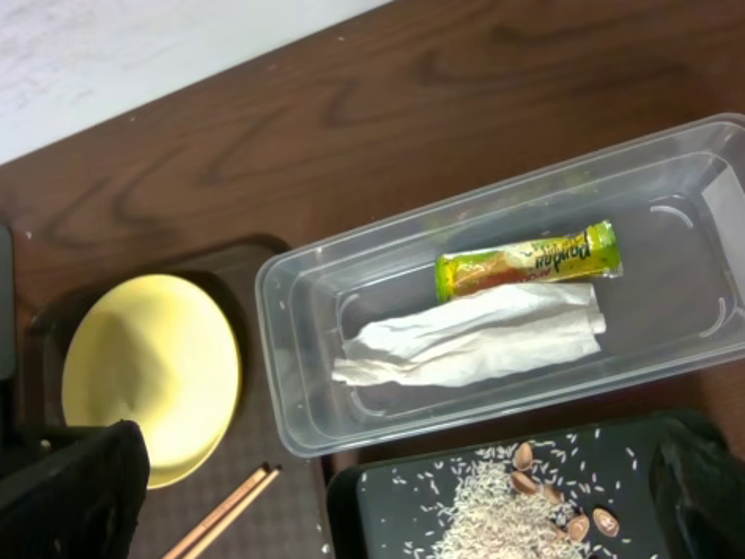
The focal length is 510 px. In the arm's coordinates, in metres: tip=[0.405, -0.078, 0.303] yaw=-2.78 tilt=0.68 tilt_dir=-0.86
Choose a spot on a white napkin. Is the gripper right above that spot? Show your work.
White napkin: pixel (517, 328)
Going straight down, the gripper lands at: (501, 407)
Offset right in the image ≈ 0.014 m
Offset up in the image ≈ 0.055 m
Image right, in the arm's axes = (cos(yaw), sin(yaw)) = (cos(-2.78), sin(-2.78)) = (-0.935, -0.354)
Image up, in the arm's axes = (-sin(yaw), cos(yaw)) = (0.354, -0.935)
Move = offset right × image right + offset up × image up = 0.014 × (-0.935, -0.354) + 0.055 × (0.354, -0.935) = (0.006, -0.056) m
New position = tip + move = (0.405, -0.078) + (0.006, -0.056) = (0.411, -0.134) m
Distance to move = √(0.006² + (-0.056)²) = 0.056 m
Lined up (within 0.02 m)? 0.056 ≥ 0.02, so no
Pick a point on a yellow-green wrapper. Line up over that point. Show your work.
Yellow-green wrapper: pixel (580, 254)
Going straight down, the gripper lands at: (501, 407)
Offset right in the image ≈ 0.060 m
Offset up in the image ≈ 0.108 m
Image right, in the arm's axes = (cos(yaw), sin(yaw)) = (cos(-2.78), sin(-2.78)) = (-0.935, -0.354)
Image up, in the arm's axes = (-sin(yaw), cos(yaw)) = (0.354, -0.935)
Move = offset right × image right + offset up × image up = 0.060 × (-0.935, -0.354) + 0.108 × (0.354, -0.935) = (-0.018, -0.122) m
New position = tip + move = (0.405, -0.078) + (-0.018, -0.122) = (0.387, -0.200) m
Distance to move = √((-0.018)² + (-0.122)²) = 0.123 m
Lined up before moving (within 0.02 m)? 0.123 ≥ 0.02, so no
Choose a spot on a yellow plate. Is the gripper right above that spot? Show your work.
Yellow plate: pixel (153, 356)
Going straight down, the gripper lands at: (501, 407)
Offset right in the image ≈ -0.316 m
Offset up in the image ≈ 0.040 m
Image right, in the arm's axes = (cos(yaw), sin(yaw)) = (cos(-2.78), sin(-2.78)) = (-0.935, -0.354)
Image up, in the arm's axes = (-sin(yaw), cos(yaw)) = (0.354, -0.935)
Move = offset right × image right + offset up × image up = -0.316 × (-0.935, -0.354) + 0.040 × (0.354, -0.935) = (0.310, 0.074) m
New position = tip + move = (0.405, -0.078) + (0.310, 0.074) = (0.715, -0.004) m
Distance to move = √(0.310² + 0.074²) = 0.319 m
Lined up (within 0.02 m)? 0.319 ≥ 0.02, so no
